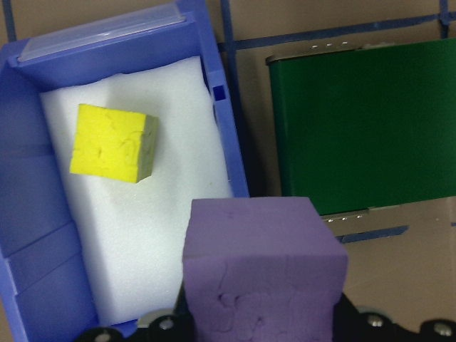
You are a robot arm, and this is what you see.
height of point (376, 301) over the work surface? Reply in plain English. It's 0.0 cm up.
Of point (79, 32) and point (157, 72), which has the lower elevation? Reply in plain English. It's point (157, 72).
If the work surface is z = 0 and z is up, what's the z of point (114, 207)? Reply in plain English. Its height is 3.3 cm.
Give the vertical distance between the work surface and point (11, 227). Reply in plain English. Its height is 12.3 cm.
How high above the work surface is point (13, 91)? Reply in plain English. Its height is 7.2 cm.
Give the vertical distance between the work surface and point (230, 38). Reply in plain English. Its height is 0.0 cm.
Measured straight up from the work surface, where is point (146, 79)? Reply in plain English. Its height is 3.0 cm.
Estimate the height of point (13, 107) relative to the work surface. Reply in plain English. Its height is 7.7 cm.
